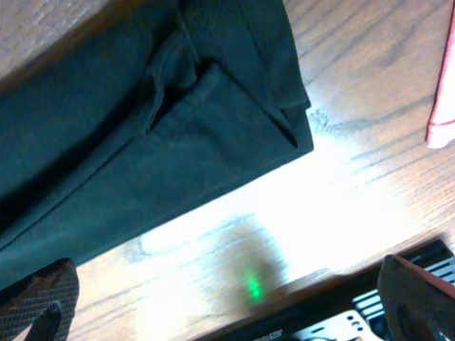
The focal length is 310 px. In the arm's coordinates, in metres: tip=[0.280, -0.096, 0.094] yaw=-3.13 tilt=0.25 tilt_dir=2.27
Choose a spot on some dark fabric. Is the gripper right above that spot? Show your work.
Dark fabric: at (162, 117)
Spot straight below the gripper: (198, 128)
Offset right in the image ≈ -0.020 m
Offset up in the image ≈ 0.008 m
Image right, in the arm's axes = (cos(yaw), sin(yaw)) = (cos(-3.13), sin(-3.13)) = (-1.000, -0.012)
Image up, in the arm's axes = (-sin(yaw), cos(yaw)) = (0.012, -1.000)
Move = offset right × image right + offset up × image up = -0.020 × (-1.000, -0.012) + 0.008 × (0.012, -1.000) = (0.020, -0.008) m
Goal = tip + move = (0.280, -0.096) + (0.020, -0.008) = (0.300, -0.104) m
Distance to move = √(0.020² + (-0.008)²) = 0.022 m
Lined up (within 0.02 m)? 0.022 ≥ 0.02, so no
